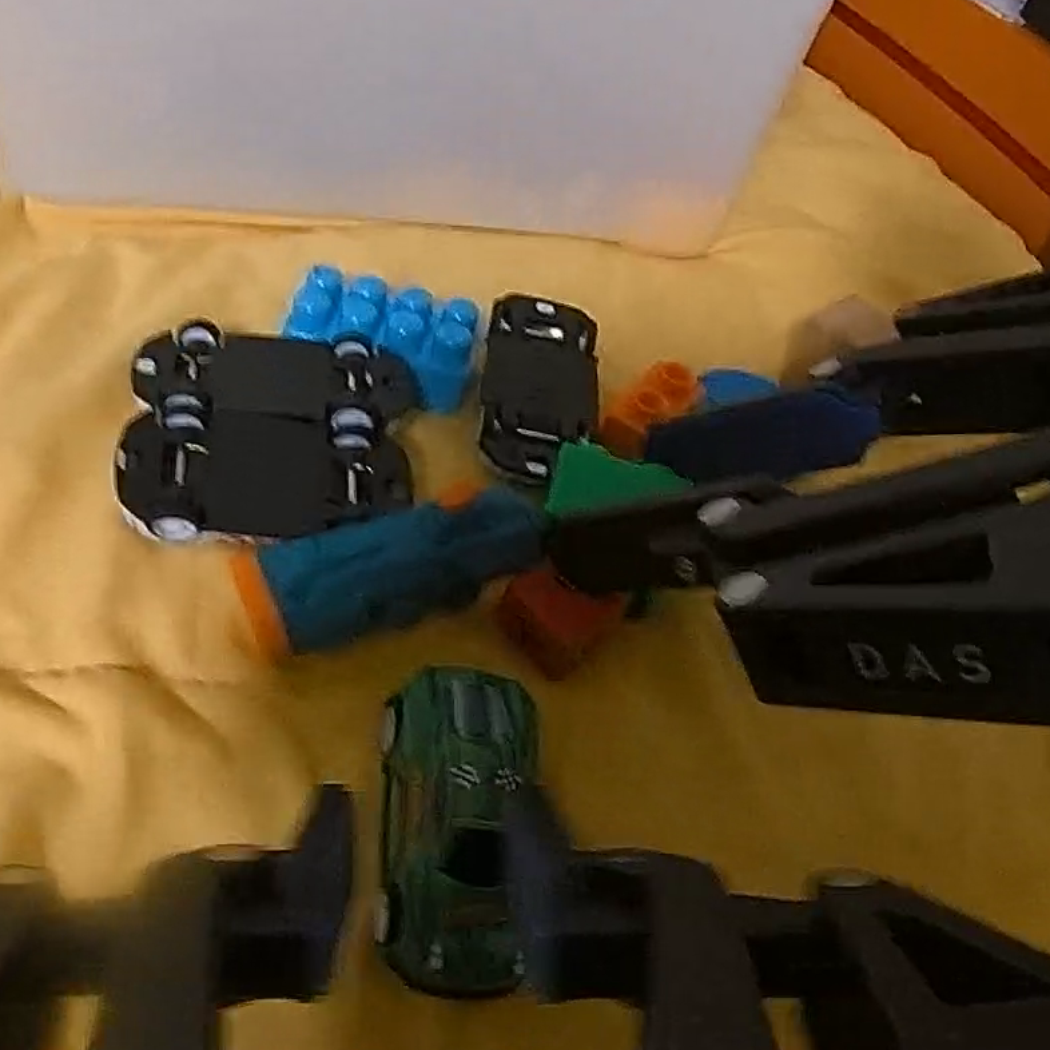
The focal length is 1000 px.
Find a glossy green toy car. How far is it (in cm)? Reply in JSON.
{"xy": [458, 839], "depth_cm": 14.8}
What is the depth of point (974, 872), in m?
0.200
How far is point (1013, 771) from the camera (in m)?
0.219
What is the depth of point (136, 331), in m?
0.251
